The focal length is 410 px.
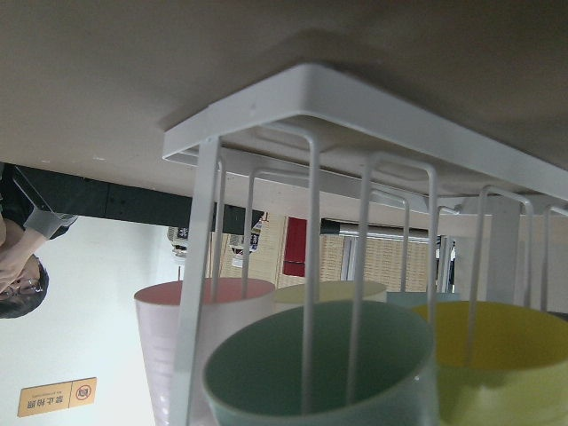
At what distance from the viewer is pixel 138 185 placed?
526mm

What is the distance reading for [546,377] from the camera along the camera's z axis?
5.49 inches

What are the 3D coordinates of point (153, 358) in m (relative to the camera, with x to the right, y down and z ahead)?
(-0.064, 0.070, 0.201)

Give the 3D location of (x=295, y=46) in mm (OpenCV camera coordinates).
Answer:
(3, -44, 107)

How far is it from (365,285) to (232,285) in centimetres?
8.2

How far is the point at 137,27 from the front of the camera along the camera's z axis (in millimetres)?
106

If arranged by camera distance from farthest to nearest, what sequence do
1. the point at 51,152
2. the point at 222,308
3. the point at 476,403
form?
the point at 51,152 > the point at 222,308 > the point at 476,403

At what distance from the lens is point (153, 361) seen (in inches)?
7.88

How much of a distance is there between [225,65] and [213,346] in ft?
0.414

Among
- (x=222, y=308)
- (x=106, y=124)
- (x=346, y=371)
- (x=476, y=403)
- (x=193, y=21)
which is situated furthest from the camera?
(x=106, y=124)

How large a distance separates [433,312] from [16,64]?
18.9 cm

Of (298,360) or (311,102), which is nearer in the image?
(311,102)

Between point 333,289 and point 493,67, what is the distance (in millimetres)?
182

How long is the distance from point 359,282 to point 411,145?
0.176 feet

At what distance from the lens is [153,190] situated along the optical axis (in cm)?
57.6

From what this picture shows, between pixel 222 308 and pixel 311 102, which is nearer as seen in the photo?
pixel 311 102

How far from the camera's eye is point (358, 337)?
0.499 feet

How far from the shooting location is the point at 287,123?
0.452 feet

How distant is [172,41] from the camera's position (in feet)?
0.365

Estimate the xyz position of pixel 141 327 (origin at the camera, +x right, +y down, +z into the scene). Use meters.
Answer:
(-0.071, 0.055, 0.204)

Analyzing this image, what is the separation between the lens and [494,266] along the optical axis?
295mm

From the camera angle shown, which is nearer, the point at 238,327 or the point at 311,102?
the point at 311,102

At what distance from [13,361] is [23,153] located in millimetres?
2288
